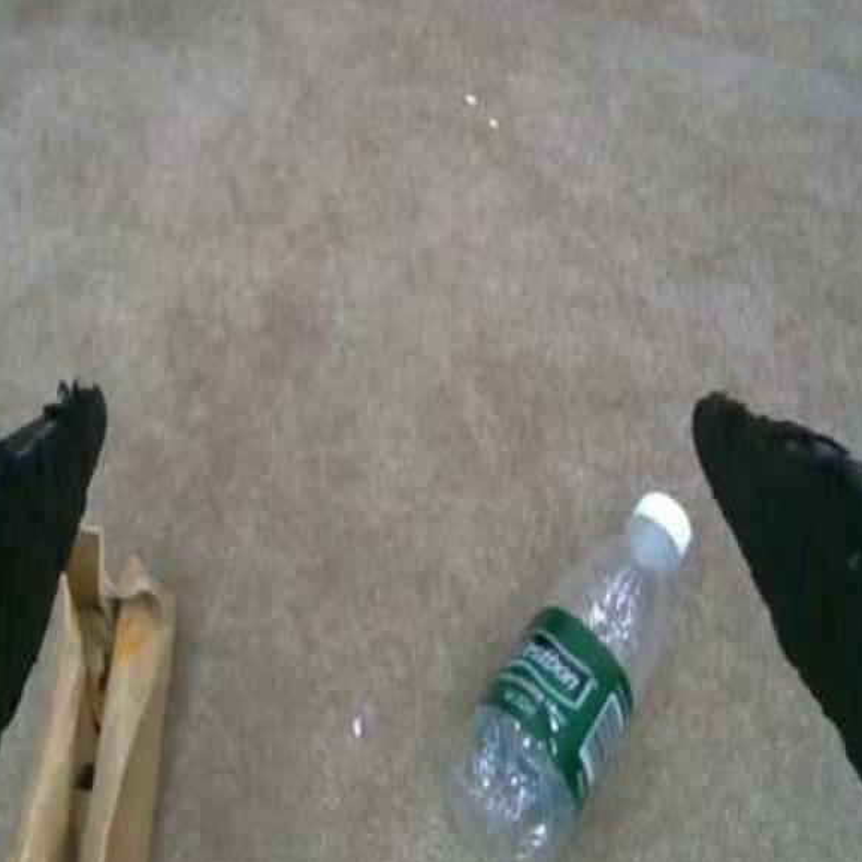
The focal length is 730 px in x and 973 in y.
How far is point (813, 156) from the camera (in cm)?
58.6
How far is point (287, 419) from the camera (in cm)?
48.6
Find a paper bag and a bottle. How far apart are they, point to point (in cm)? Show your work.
Paper bag: pixel (99, 729), depth ≈ 37.5 cm
Bottle: pixel (568, 693), depth ≈ 34.6 cm
Gap in the image plane ≈ 23.4 cm
Depth gap = 37.5 − 34.6 = 2.9 cm
Total distance = √(gap in the image plane² + depth gap²) = √(23.4² + 2.9²) = 23.6 cm
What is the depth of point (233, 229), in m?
0.562
